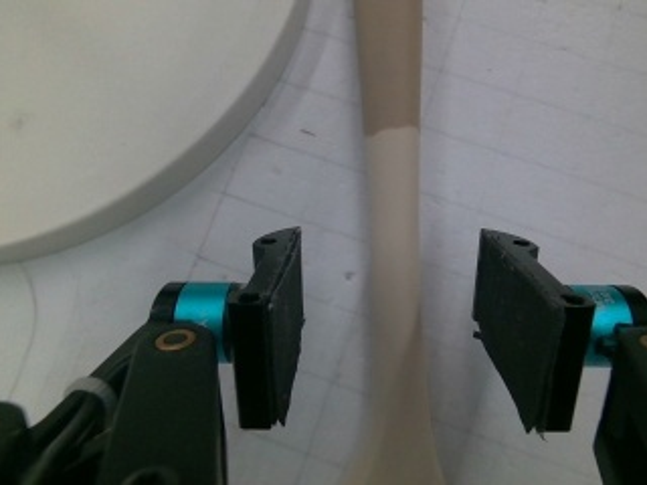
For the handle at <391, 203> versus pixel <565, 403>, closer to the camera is pixel <565, 403>.
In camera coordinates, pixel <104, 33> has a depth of 12.9 cm.
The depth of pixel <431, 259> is 12.4 cm.
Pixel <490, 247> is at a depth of 9.1 cm.
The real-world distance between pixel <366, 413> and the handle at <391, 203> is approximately 5.8 cm.
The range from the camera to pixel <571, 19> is 13.4 cm.
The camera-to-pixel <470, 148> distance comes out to 12.9 cm.
